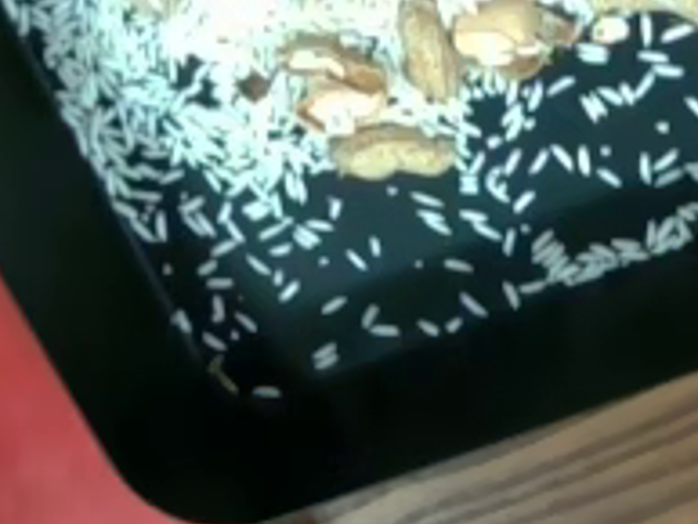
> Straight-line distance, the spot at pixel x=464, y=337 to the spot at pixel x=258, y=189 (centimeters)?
About 5.8 cm apart.
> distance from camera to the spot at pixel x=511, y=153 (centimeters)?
25.5 cm.
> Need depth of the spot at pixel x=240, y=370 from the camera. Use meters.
It's roughly 0.287 m from the lens.
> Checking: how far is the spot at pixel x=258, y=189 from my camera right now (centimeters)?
Looks like 26.7 cm.
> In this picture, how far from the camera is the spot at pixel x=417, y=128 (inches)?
The depth is 10.1 in.
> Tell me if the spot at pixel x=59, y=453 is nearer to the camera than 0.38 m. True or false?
true
